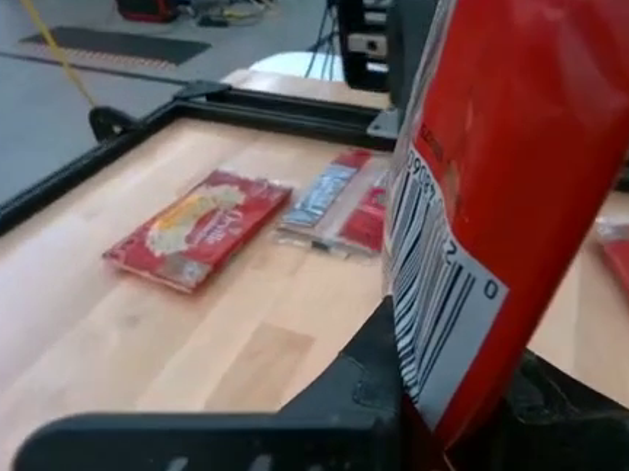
Compute the depth of the surface at 536,263 in camera coordinates. Answer in cm.
Answer: 5.8 cm
Along the viewing direction, how far away is the surface at 527,310 in cm?
Answer: 6.1 cm
Distance of the surface at 143,470 from the lens in cm?
Answer: 3.8 cm
Which is farther out, the surface at 596,374 or the surface at 124,95?
Answer: the surface at 124,95
Compute the depth of the surface at 580,345 in camera coordinates. Answer in cm.
Answer: 32.9 cm
Range to the surface at 44,164 in cm?
Answer: 244.7 cm
Can you estimate how far the surface at 124,95 is from the surface at 536,263 in cm?
Answer: 329.9 cm
